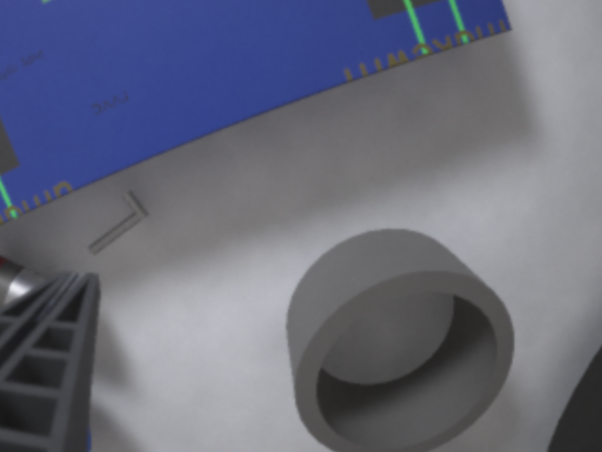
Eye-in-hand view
Which is closer: the point at (x=159, y=29), the point at (x=237, y=142)?
Answer:
The point at (x=159, y=29).
I'd like the distance from the camera to the point at (x=67, y=50). No need to be exact.
Answer:
14 centimetres.
Report the depth value at the point at (x=341, y=212). No need to be exact.
Answer:
20 centimetres.
how about the hex key at (x=122, y=226), is it farther than 28 centimetres from the camera
Answer:
No.
Give the depth of the point at (x=534, y=33) relative to the camera. No need to be exact.
Answer:
18 centimetres.
Verify: the point at (x=16, y=96) has smaller depth from the camera than the point at (x=387, y=210).
Answer:
Yes.
Please give distance of the hex key at (x=122, y=226) from the point at (x=387, y=210). No need to be exact.
Answer:
12 centimetres.
